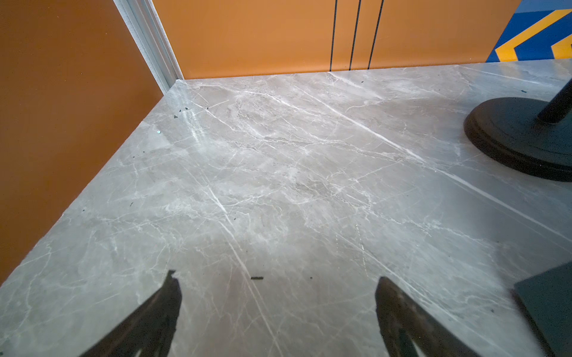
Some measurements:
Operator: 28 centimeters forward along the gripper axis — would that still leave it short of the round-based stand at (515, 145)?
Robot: No
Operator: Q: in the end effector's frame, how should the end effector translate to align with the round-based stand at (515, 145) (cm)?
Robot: Right: 23.1 centimeters; up: 2.4 centimeters
